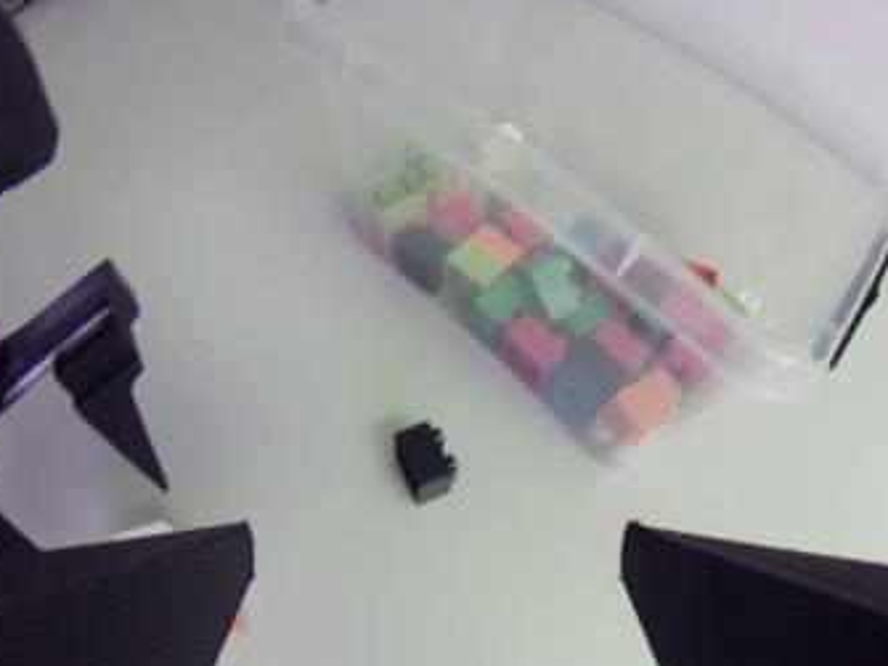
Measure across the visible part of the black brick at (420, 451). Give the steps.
Real span ≈ 3.7 cm
Opposite edges: (408, 427), (441, 494)
Span in pixels = √((441 − 408)² + (494 − 427)²) = 75 px
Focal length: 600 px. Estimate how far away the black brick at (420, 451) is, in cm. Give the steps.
Depth = focal length × real span / span in pixels = 600 × 3.7 / 75 = 29.6 cm
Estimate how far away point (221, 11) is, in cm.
55.2
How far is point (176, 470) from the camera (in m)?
0.319
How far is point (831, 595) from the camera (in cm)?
5.0
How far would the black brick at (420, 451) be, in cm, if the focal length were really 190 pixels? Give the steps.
Depth = focal length × real span / span in pixels = 190 × 3.7 / 75 = 9.4 cm
